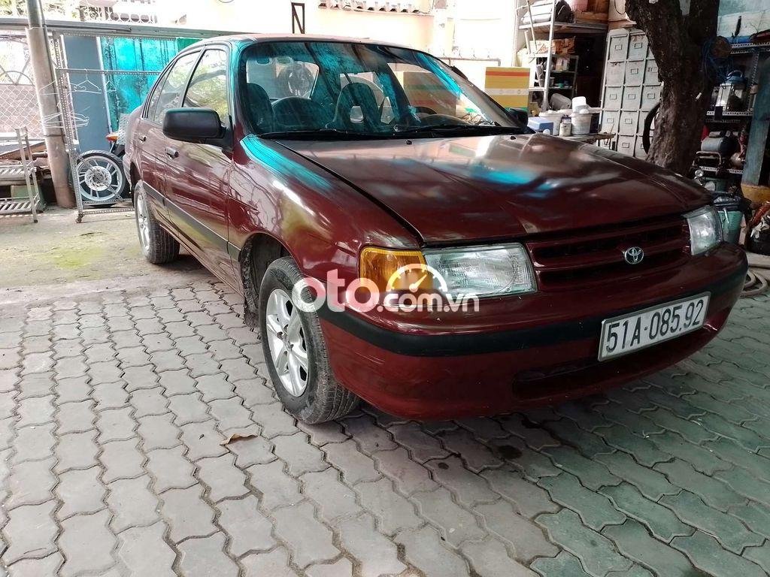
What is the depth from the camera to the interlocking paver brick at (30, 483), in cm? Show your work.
Edges: (2, 483), (53, 483)
Actual size parallel to the image plane ≈ 18.6 cm
Size in pixels = 53 - 2 = 51 px
Focal length ≈ 590 px
Distance from the camera = focal length · actual size / size in pixels = 590 · 18.6 / 51 = 215.2 cm
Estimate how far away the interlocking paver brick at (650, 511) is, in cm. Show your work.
Edges: (607, 486), (683, 535)
Actual size parallel to the image plane ≈ 31.0 cm
Size in pixels = √((683 - 607)² + (535 - 486)²) = 90 px
Distance from the camera = focal length · actual size / size in pixels = 590 · 31.0 / 90 = 203.2 cm
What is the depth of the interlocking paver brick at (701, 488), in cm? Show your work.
Edges: (653, 470), (747, 481)
Actual size parallel to the image plane ≈ 35.0 cm
Size in pixels = √((747 - 653)² + (481 - 470)²) = 95 px
Distance from the camera = focal length · actual size / size in pixels = 590 · 35.0 / 95 = 217.4 cm
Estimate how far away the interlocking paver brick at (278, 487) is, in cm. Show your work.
Edges: (266, 463), (289, 505)
Actual size parallel to the image plane ≈ 17.7 cm
Size in pixels = √((289 - 266)² + (505 - 463)²) = 48 px
Distance from the camera = focal length · actual size / size in pixels = 590 · 17.7 / 48 = 217.6 cm
